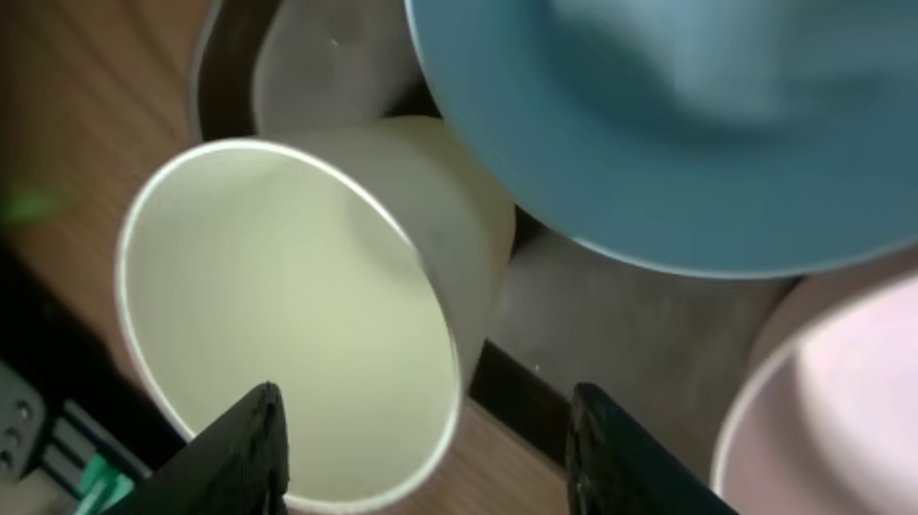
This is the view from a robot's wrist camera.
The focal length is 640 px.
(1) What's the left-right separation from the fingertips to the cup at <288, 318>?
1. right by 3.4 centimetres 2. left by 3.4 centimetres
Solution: 2
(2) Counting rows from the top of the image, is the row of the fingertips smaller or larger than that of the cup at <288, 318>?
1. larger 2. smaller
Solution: 1
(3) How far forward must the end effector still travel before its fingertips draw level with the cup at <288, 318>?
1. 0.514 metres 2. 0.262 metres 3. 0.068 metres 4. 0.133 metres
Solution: 3
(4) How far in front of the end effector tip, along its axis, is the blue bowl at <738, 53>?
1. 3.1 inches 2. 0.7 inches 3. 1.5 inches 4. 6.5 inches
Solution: 1
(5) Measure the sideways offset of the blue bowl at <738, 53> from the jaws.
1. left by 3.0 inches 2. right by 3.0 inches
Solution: 2
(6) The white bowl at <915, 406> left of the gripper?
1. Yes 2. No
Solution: 2
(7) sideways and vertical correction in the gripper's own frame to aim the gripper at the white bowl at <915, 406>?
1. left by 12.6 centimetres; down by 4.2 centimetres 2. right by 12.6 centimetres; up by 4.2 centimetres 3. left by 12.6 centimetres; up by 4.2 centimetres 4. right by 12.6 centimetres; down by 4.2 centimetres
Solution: 4
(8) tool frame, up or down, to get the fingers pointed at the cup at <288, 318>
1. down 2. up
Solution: 1
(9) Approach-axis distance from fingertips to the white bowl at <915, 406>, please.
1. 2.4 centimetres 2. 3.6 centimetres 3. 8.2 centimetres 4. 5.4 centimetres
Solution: 4
